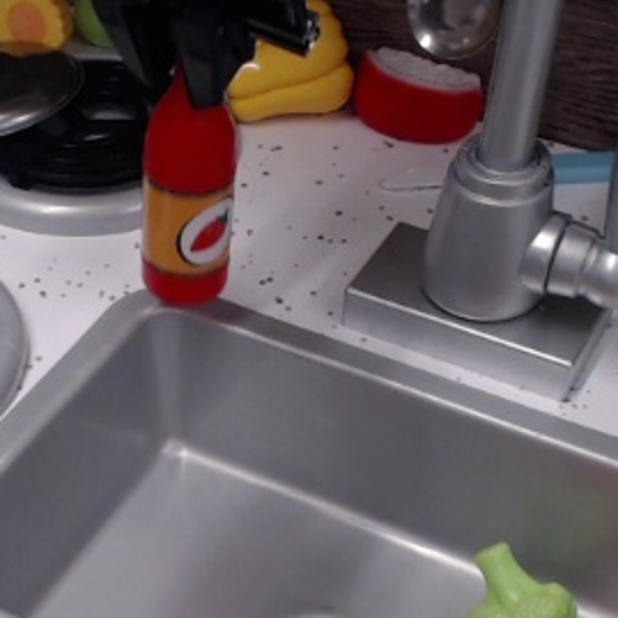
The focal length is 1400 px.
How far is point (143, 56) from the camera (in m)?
0.469
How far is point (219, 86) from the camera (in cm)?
45.5
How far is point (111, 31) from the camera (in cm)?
45.7
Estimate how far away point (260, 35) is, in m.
0.431
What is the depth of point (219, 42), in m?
0.431
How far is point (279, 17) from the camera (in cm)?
42.6
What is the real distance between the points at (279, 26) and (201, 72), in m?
0.037
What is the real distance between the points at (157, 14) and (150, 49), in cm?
1.2
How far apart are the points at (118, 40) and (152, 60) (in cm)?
1.9
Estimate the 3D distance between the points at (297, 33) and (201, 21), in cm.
3.0
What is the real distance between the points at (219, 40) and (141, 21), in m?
0.040
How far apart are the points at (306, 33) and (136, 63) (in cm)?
7.2
